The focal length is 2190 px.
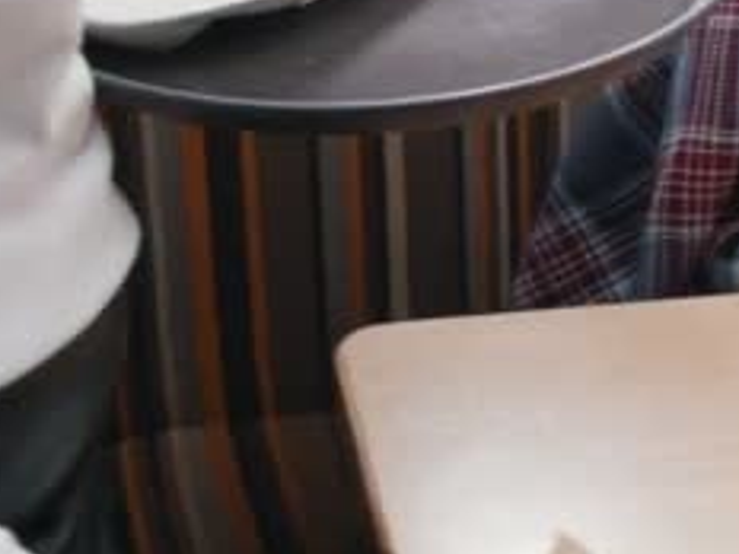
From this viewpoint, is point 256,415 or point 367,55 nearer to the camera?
point 367,55

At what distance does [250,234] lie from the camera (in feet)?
6.76

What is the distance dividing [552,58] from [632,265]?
648mm

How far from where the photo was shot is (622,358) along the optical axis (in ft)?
4.41

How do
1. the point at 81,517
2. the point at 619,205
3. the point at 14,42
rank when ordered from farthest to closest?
the point at 619,205
the point at 81,517
the point at 14,42

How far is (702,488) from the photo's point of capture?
1.21m

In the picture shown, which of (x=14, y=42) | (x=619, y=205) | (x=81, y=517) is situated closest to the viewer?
(x=14, y=42)

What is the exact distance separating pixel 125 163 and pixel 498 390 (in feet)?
2.60

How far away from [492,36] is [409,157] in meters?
0.78

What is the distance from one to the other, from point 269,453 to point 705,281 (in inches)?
19.6

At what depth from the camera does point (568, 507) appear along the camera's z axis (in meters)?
1.20

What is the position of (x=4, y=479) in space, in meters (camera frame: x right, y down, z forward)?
(-0.17, 0.10, 1.07)

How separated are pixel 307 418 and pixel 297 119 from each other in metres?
0.96

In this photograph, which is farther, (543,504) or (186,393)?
(186,393)

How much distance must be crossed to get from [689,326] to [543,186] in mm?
734

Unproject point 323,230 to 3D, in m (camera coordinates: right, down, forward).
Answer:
(-0.04, -0.04, 2.08)

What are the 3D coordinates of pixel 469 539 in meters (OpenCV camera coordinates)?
(0.05, 0.14, 1.17)

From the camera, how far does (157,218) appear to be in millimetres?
2040

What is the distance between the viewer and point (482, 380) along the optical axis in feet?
4.34

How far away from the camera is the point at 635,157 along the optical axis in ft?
6.14

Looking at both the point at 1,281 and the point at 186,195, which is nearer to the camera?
the point at 1,281

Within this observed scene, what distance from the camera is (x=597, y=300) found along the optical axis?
1.89 metres

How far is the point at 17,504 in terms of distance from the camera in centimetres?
109
